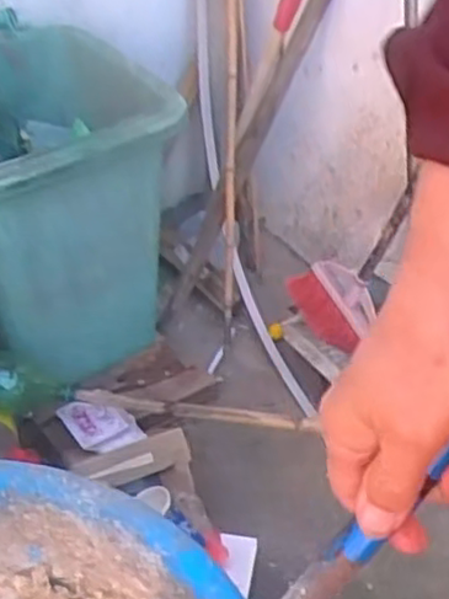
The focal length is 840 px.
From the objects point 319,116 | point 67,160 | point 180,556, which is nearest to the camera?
point 180,556

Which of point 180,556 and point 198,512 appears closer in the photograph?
point 180,556

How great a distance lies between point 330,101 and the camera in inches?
66.00

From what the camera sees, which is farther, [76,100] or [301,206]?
[301,206]

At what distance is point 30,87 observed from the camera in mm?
1456

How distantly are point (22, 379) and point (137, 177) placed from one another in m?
0.364

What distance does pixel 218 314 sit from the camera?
1.768 m

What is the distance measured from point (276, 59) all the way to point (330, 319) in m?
0.475

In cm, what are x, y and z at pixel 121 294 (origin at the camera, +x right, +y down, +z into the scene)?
(-18.2, -0.8, 150.0)

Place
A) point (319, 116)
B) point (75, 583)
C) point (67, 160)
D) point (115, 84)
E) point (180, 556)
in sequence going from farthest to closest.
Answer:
1. point (319, 116)
2. point (115, 84)
3. point (67, 160)
4. point (75, 583)
5. point (180, 556)

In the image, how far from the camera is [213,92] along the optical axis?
5.424 feet

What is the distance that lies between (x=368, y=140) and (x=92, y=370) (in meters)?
0.673

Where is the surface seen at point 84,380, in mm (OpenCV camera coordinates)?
(-262, 152, 1569)

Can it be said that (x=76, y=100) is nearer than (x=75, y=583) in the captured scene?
No

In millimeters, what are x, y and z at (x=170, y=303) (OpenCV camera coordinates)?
(-108, 9, 1700)

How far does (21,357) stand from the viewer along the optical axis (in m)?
1.451

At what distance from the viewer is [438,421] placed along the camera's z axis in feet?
1.053

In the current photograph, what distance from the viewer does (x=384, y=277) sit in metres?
1.582

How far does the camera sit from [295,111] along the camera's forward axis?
1.643 metres

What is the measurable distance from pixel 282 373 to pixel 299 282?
7.87 inches

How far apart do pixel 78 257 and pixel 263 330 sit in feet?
1.601

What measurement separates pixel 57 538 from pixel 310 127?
1319mm

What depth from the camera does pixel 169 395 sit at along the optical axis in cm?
154.5
